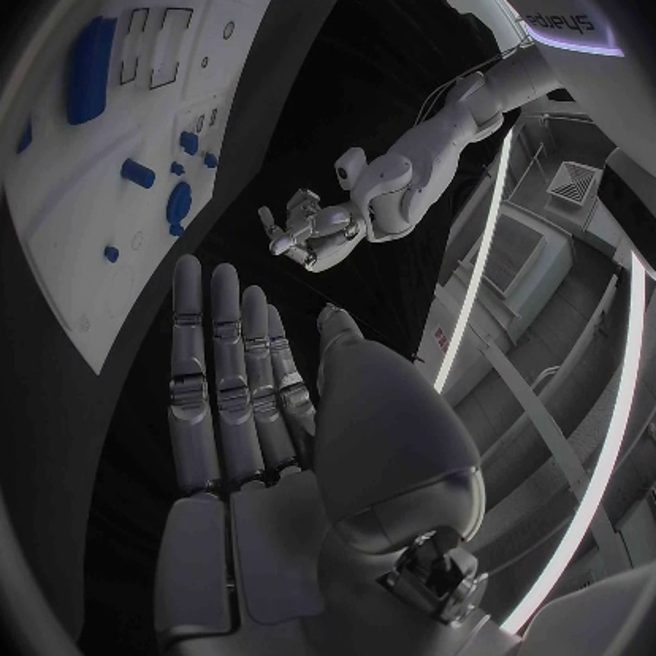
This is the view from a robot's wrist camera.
- What is the distance between the camera and the spot at pixel x=455, y=251?
- Approximately 2.62 m.
- Looking at this photo, what's the depth of the spot at pixel x=181, y=247?
- Approximately 0.38 m.
- Find how much deeper the spot at pixel x=449, y=273 is than the spot at pixel x=512, y=241 in this image.
- Approximately 0.74 m.
